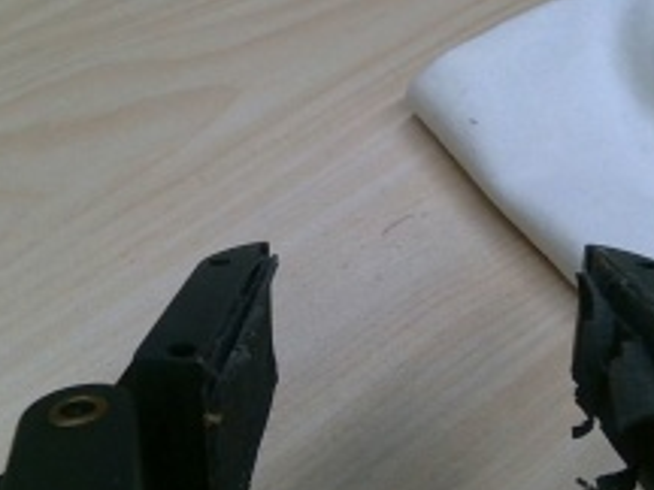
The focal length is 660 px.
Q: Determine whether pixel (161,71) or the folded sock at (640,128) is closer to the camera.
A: The folded sock at (640,128)
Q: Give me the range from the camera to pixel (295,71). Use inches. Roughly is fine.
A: 7 in
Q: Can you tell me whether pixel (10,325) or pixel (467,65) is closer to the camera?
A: Pixel (10,325)
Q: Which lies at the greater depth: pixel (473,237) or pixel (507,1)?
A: Pixel (507,1)
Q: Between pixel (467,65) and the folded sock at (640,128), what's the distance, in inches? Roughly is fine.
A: 2 in
